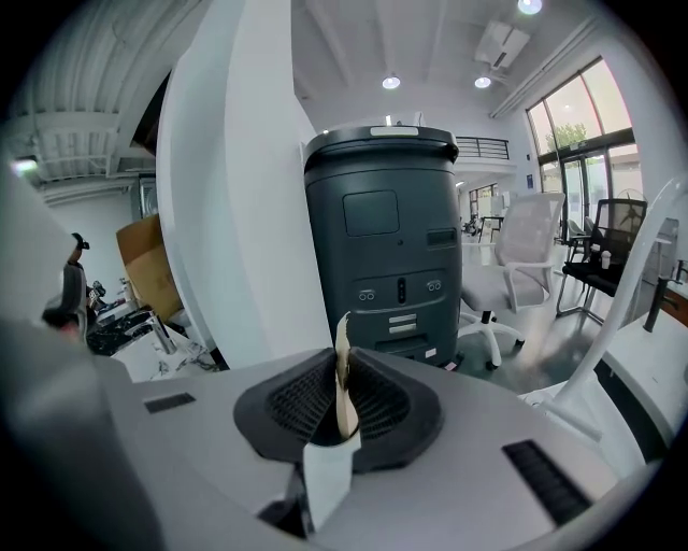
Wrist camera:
How far does the camera sit from the point at 290,217 in mm? Roughly is fine. Number only.
Answer: 326
How far does the camera sit from the point at 267,310 in mm? Roughly is fine. Number only.
Answer: 251
How far does the camera sit from the point at 210,168 in mm? Roughly is fine. Number only.
Answer: 175
How far does the camera sit from the point at 303,153 in mm? Roughly is fine. Number only.
Answer: 384
How far does the camera sit from the point at 434,309 in mm? Roughly is fine. Number only.
Answer: 518
How far does the camera sit from the point at 426,153 in mm? Roughly is fine. Number only.
Answer: 380
